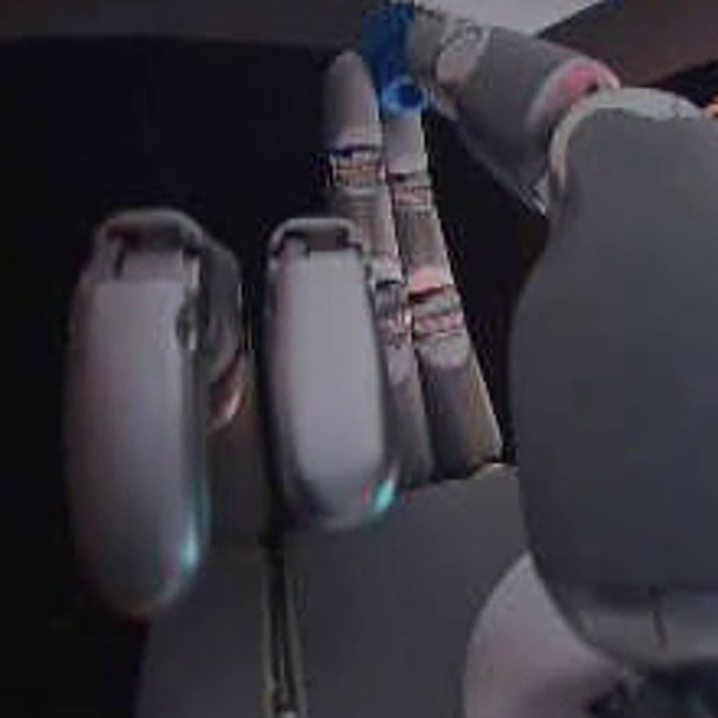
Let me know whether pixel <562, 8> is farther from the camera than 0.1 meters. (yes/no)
Yes
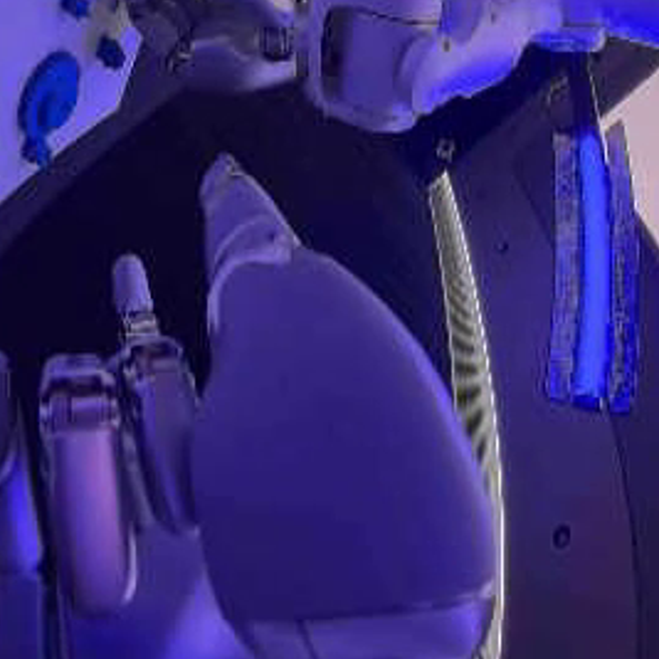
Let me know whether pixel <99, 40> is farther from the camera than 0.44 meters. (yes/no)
No
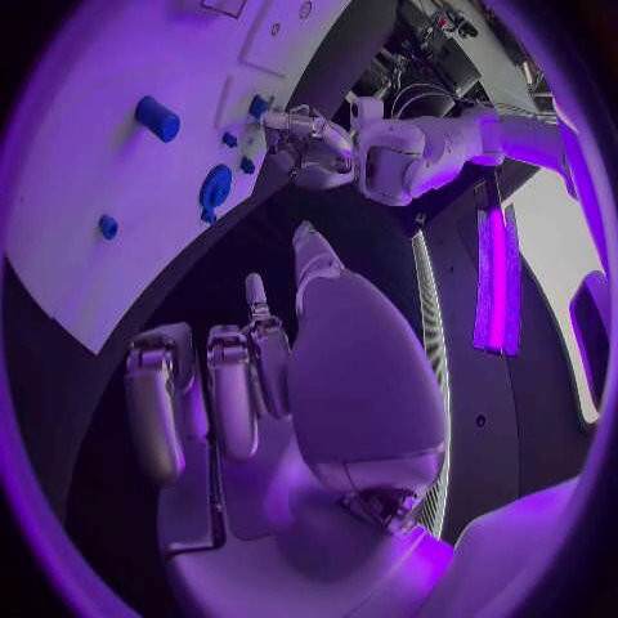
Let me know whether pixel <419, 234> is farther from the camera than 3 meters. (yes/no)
No
